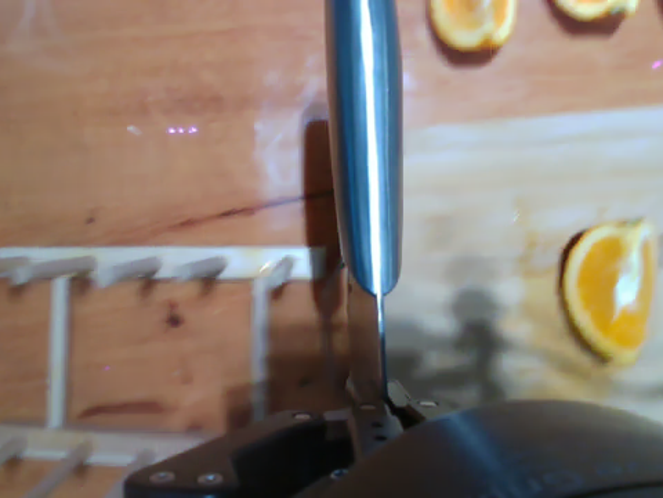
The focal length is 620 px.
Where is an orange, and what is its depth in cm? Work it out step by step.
Location: (608, 282)
Endpoints: (609, 223), (609, 360)
Size in pixels = 360 − 223 = 137 px
Physical size ≈ 7.6 cm
Depth = focal length × physical size / size in pixels = 620 × 7.6 / 137 = 34.4 cm
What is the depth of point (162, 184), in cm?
41.4
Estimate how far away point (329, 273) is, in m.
0.404
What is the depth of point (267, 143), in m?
0.407
